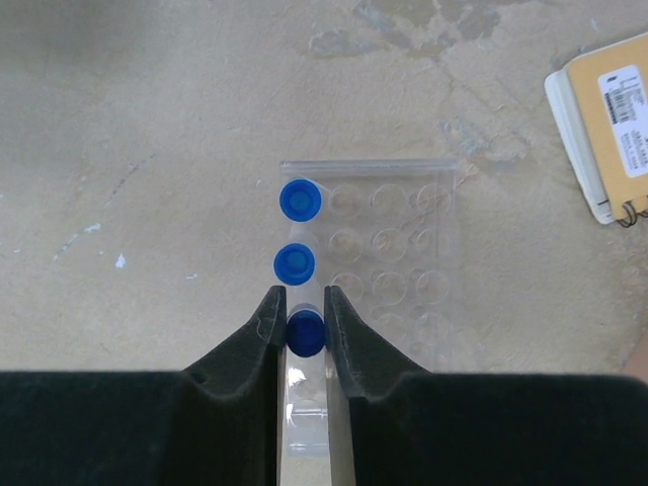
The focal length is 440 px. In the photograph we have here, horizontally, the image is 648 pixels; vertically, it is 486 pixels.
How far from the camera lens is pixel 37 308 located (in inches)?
8.72

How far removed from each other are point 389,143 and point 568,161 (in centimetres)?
9.1

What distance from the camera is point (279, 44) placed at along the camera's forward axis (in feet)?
0.699

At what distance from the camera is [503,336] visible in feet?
0.759

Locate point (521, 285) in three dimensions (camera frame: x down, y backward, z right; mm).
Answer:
(22, -229, 102)

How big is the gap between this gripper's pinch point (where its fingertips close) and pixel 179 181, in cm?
10.7

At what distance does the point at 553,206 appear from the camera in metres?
0.226

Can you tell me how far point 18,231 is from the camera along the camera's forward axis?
0.217 m

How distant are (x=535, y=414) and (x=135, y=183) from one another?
0.219m

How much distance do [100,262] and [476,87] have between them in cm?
20.8

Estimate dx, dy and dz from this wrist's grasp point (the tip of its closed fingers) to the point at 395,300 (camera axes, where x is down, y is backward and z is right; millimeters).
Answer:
(12, -78, 43)

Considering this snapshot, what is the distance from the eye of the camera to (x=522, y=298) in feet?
0.754

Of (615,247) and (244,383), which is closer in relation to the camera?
(244,383)

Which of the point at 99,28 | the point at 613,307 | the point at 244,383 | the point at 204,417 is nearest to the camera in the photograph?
the point at 204,417

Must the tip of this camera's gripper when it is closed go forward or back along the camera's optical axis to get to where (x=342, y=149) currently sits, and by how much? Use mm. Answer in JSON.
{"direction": "forward", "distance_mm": 70}

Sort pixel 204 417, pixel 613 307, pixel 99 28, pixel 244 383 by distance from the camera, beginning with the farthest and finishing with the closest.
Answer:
1. pixel 613 307
2. pixel 99 28
3. pixel 244 383
4. pixel 204 417

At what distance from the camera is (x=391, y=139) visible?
21.9cm

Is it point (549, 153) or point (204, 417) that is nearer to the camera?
point (204, 417)

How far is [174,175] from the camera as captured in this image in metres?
0.217

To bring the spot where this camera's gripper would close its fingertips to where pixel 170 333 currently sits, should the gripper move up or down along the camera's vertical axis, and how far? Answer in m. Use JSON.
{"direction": "down", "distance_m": 0.029}

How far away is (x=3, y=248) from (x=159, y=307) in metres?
0.085

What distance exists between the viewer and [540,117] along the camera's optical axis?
22.1 centimetres

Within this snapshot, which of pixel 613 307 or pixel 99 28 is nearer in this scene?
pixel 99 28

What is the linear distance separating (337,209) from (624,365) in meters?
0.174

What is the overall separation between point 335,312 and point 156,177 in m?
0.143

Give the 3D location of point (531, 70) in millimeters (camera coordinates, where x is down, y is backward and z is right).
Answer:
(-85, -218, 101)

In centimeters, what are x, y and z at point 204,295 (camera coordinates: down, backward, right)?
(2.7, -22.4, -6.2)
